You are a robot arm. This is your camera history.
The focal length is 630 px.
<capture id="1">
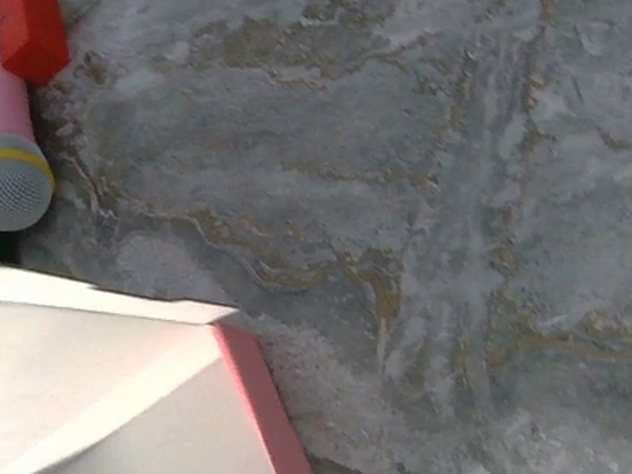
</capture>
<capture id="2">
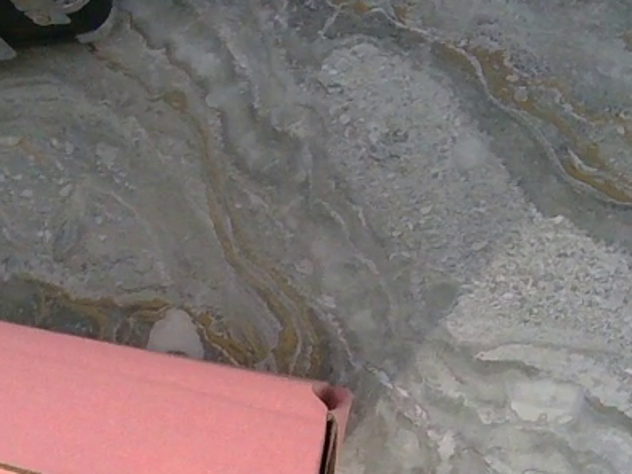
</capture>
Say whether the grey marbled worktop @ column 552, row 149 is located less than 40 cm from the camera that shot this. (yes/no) Yes.
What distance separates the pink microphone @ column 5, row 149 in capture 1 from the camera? 34.5 cm.
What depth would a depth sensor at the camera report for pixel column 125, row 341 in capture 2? 23.0 cm.
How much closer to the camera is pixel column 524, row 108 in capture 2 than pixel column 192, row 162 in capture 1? 8.8 cm.
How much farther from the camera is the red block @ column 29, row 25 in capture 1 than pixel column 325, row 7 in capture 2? 13.4 cm.
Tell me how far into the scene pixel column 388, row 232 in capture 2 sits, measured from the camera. 23.2 cm.
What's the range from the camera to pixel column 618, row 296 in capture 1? 21.0 cm.
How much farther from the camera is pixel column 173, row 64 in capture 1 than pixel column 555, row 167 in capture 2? 11.8 cm.
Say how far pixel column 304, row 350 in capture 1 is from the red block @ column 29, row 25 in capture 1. 27.2 cm.
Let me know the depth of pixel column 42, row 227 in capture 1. 37.8 cm.
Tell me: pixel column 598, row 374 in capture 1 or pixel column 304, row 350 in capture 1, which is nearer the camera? Pixel column 598, row 374 in capture 1.
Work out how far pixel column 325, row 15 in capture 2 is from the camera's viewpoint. 25.0 cm.
